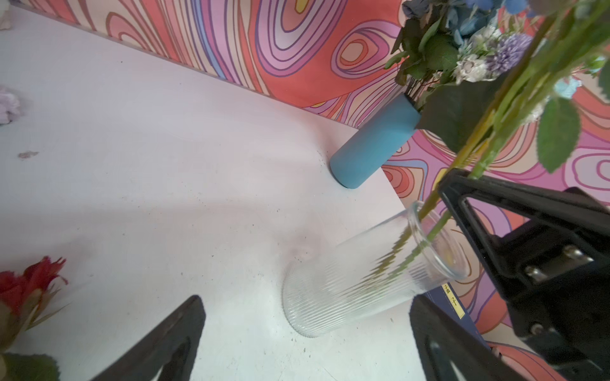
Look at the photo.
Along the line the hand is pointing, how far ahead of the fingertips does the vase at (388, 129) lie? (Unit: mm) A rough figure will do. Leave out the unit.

362

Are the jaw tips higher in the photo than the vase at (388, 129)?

no

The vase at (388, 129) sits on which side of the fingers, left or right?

right

